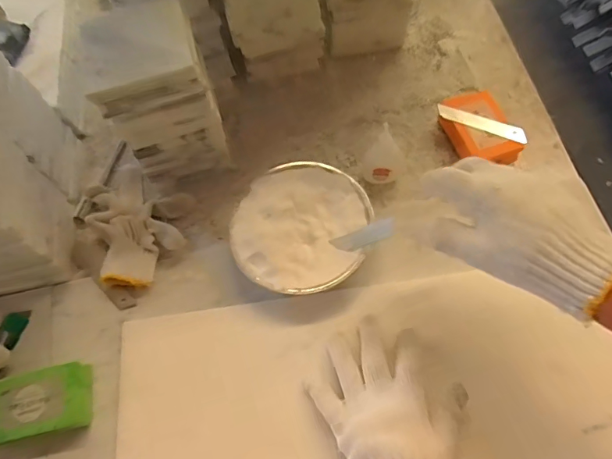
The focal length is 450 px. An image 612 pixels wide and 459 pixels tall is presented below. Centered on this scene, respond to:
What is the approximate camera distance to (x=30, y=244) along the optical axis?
0.463 m

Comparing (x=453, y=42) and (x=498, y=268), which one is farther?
(x=453, y=42)

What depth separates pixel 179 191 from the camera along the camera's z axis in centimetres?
56.9

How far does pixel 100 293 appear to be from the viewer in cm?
50.8

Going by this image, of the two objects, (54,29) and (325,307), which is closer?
(325,307)

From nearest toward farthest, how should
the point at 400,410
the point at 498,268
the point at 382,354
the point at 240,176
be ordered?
the point at 498,268
the point at 400,410
the point at 382,354
the point at 240,176

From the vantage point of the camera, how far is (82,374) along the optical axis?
1.504 feet

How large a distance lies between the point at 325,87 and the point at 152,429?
46.6 centimetres

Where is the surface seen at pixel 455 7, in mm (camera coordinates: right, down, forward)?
(215, -319, 649)

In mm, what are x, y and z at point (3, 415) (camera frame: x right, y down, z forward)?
(-291, 179, 435)

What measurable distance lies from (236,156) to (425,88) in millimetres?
264

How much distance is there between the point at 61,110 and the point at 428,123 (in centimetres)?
47.1

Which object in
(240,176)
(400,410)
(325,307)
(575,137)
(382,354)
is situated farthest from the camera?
(575,137)

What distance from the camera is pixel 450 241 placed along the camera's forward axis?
345 mm

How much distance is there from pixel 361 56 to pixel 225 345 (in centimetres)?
42.7

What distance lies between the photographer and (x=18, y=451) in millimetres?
445

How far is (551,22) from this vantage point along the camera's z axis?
158.5cm

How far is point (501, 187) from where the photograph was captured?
1.045 ft

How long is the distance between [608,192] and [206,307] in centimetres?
147.1

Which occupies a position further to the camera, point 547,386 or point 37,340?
point 37,340

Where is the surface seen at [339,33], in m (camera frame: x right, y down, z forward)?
(0.045, -0.264, 0.607)

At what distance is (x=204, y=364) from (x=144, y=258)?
0.449 feet

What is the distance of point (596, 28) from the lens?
4.671 ft
